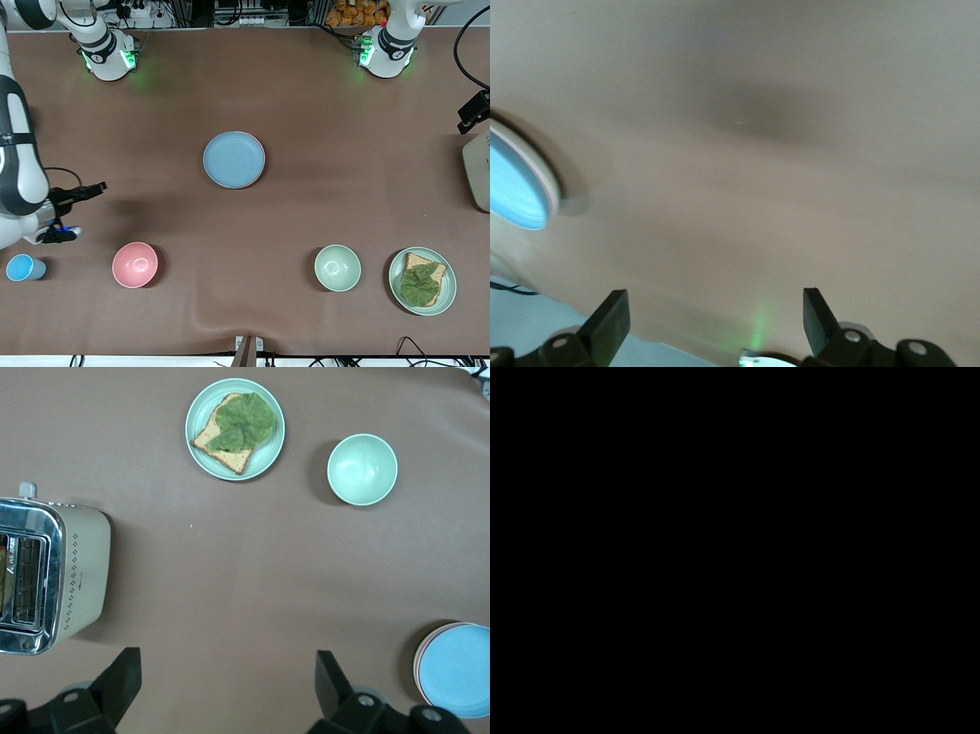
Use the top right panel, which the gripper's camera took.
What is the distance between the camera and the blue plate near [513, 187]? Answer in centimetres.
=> 43.9 cm.
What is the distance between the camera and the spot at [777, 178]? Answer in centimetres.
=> 30.4 cm.
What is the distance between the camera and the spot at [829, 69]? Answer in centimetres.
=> 22.1 cm.
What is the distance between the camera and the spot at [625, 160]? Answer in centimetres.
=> 37.2 cm.
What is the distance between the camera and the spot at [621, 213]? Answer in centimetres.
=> 45.3 cm.
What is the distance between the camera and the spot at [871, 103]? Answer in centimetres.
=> 22.6 cm.
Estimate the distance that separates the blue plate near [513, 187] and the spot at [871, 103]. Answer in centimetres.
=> ~49.1 cm
